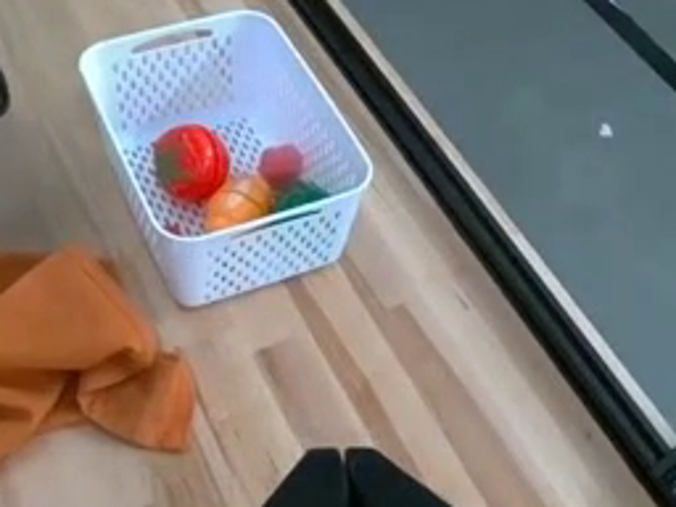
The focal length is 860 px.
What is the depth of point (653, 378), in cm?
159.8
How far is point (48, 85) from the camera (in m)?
0.70
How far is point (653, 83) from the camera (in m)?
2.06
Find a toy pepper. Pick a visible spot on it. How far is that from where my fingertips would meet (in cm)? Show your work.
Where the fingertips would meet: at (355, 481), depth ≈ 10.9 cm
Toy pepper: at (191, 154), depth ≈ 59.1 cm
Forward = object depth − fingertip depth = 59.1 − 10.9 = 48.2 cm
Right of the fingertips ≈ -6.6 cm
Down from the fingertips ≈ -14.3 cm
Distance = √(forward² + right² + down²) = √(48.2² + (-6.6)² + (-14.3)²) = 50.7 cm
